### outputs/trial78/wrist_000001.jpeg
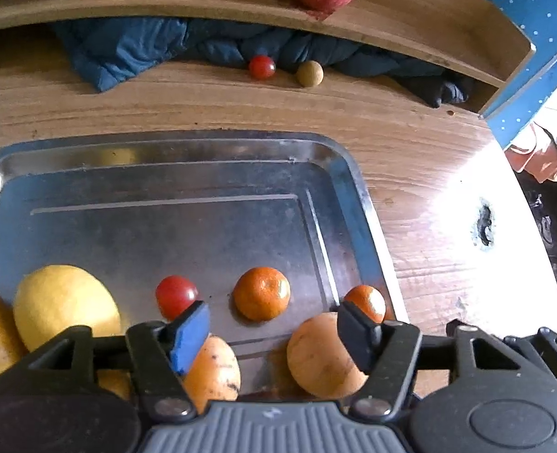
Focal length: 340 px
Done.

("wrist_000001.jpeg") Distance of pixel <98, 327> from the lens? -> Around 14.1cm
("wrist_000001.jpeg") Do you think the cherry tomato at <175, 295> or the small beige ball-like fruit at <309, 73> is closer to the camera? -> The cherry tomato
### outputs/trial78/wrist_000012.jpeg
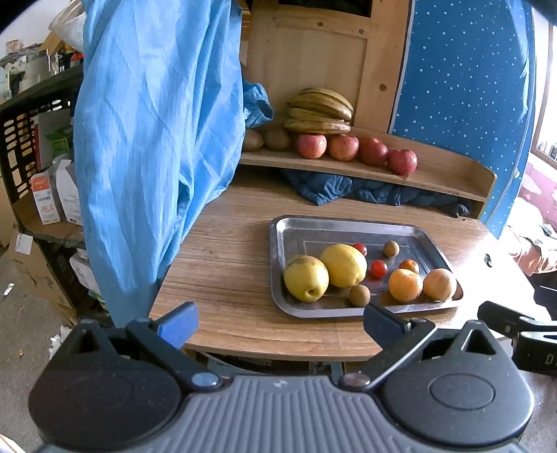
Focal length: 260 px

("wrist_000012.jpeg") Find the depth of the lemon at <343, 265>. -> Around 30.0cm
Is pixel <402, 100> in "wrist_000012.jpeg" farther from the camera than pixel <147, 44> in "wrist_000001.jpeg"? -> Yes
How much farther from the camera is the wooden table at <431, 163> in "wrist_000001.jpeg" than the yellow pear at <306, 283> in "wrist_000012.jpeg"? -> 4.2cm
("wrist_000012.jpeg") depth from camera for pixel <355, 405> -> Around 5.0cm
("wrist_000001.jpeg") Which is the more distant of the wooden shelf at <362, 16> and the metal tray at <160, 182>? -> The wooden shelf
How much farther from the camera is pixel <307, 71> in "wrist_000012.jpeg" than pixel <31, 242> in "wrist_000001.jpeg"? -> 29.5cm
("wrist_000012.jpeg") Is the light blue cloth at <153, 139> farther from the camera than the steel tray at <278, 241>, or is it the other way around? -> The steel tray
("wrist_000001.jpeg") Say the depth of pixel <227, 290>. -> Around 20.9cm
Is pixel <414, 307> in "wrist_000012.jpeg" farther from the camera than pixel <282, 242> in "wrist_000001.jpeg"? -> Yes
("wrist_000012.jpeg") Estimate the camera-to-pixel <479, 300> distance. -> Around 32.1cm
